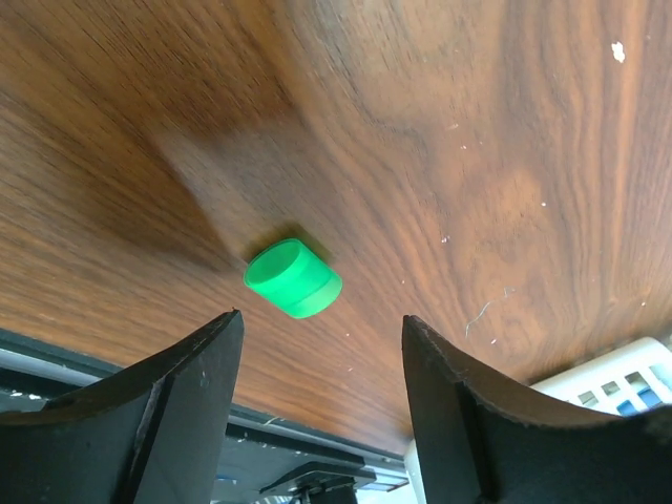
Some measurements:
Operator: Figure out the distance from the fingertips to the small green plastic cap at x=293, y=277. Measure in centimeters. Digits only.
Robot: 1.9
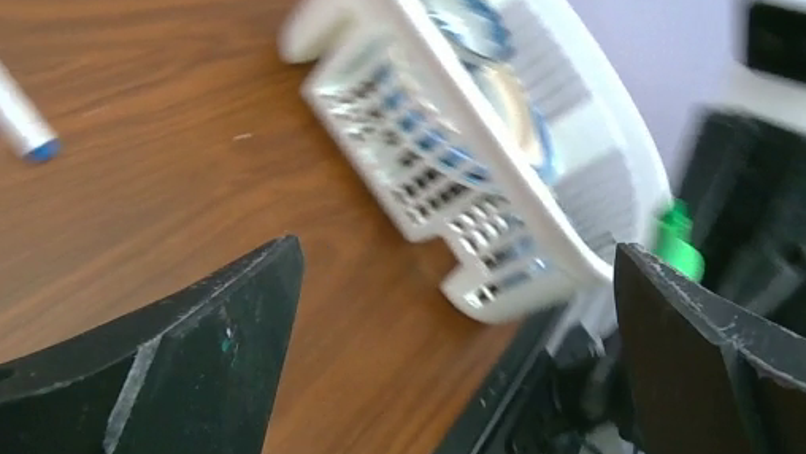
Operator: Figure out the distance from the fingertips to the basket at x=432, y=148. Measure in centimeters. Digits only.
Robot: 35.9
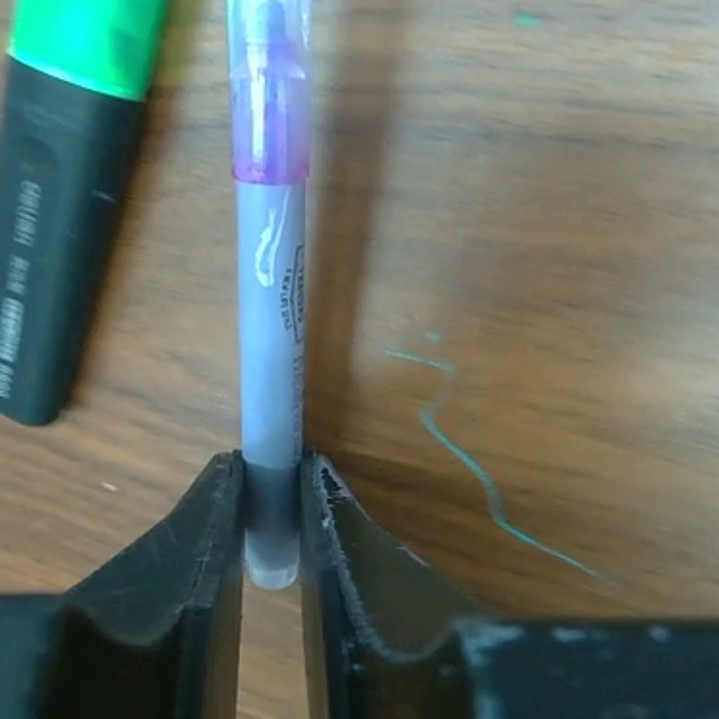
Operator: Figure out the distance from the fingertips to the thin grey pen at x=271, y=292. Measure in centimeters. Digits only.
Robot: 4.2
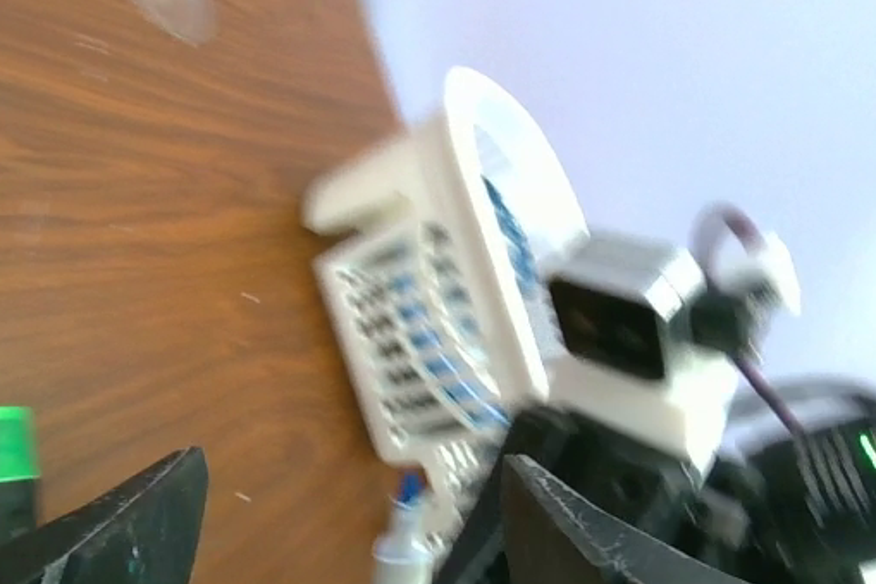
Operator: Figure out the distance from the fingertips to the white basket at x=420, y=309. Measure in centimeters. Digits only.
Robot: 35.2
